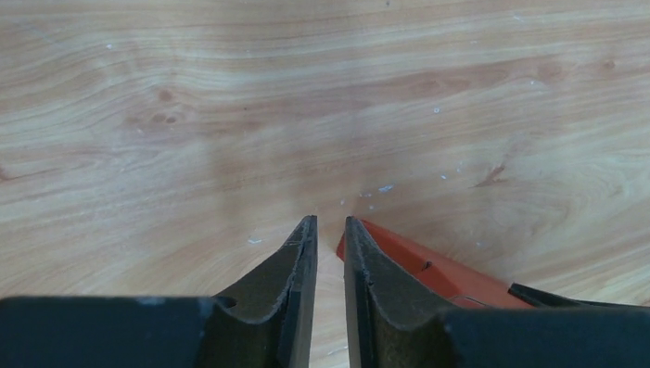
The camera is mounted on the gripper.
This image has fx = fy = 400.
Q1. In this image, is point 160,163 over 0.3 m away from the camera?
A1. no

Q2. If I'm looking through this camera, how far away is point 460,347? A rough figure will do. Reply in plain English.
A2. 0.03 m.

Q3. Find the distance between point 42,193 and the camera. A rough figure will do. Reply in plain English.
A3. 0.18 m from the camera.

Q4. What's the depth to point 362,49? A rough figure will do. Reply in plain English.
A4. About 0.21 m from the camera.

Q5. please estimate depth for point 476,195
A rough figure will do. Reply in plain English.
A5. I'd say 0.25 m.

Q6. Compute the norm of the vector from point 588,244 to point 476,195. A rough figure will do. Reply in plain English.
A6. About 0.11 m apart.

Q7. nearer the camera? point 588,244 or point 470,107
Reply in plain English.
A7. Point 470,107, it seems.

